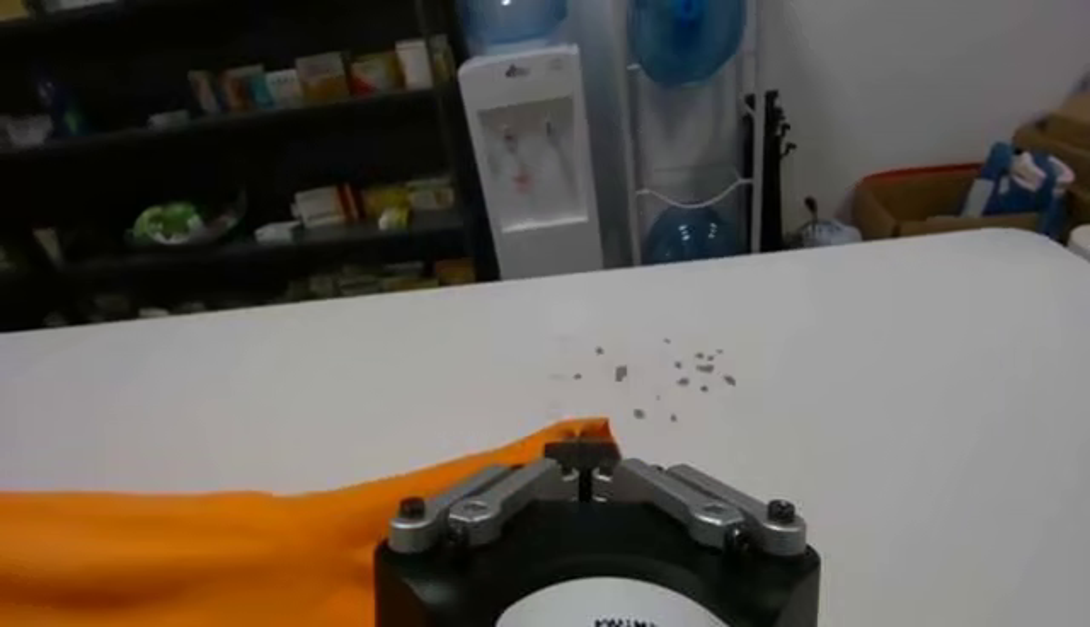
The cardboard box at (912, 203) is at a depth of 1727 millimeters.
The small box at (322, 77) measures 133 millimeters across.
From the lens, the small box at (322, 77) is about 1628 millimeters away.
